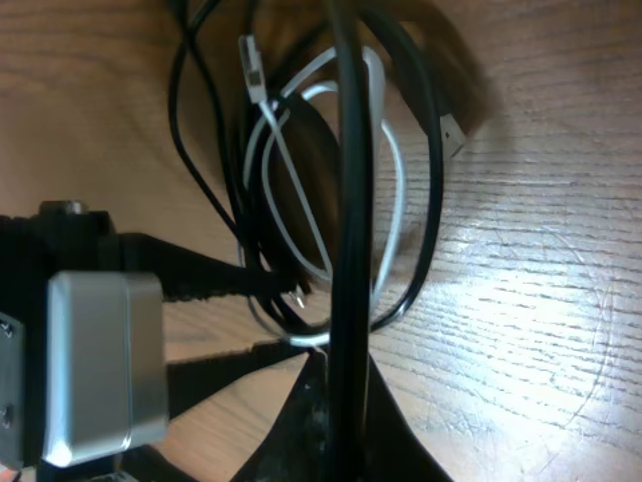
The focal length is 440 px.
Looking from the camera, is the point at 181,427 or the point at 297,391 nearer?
the point at 297,391

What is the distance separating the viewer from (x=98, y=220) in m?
0.164

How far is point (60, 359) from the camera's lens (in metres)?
0.125

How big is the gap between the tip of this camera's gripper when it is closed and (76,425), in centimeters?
7.9

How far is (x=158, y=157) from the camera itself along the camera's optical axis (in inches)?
10.91

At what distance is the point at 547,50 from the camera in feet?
0.460

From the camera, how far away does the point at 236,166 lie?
9.35 inches

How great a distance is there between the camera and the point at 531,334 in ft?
0.592

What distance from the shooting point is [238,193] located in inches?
9.46

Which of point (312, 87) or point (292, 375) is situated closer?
point (312, 87)

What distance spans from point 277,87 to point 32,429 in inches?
6.37

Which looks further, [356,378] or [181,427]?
[181,427]

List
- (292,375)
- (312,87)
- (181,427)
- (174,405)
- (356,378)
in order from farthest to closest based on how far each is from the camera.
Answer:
1. (181,427)
2. (292,375)
3. (312,87)
4. (174,405)
5. (356,378)

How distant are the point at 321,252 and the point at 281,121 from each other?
0.226 feet

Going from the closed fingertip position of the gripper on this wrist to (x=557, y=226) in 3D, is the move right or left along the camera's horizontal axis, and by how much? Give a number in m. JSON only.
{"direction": "right", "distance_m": 0.086}

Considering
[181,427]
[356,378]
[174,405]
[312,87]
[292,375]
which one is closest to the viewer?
[356,378]

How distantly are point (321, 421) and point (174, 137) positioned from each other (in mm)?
229

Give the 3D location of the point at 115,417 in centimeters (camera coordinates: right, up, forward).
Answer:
(-6.1, -5.3, 13.0)

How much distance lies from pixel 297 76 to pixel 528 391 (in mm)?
175

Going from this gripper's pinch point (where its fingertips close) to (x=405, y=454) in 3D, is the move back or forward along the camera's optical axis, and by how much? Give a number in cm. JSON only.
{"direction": "back", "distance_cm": 3.6}

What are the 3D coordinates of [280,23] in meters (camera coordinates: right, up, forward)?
(-0.018, 0.097, 0.192)

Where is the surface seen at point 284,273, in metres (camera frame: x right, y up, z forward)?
(-0.021, -0.018, 0.246)

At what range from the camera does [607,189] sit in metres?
0.145

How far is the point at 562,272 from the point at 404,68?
9.9 cm

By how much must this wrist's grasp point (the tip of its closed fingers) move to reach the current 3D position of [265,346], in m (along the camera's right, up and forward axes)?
(-0.026, -0.012, 0.099)

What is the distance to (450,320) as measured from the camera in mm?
201

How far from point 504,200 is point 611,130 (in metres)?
0.042
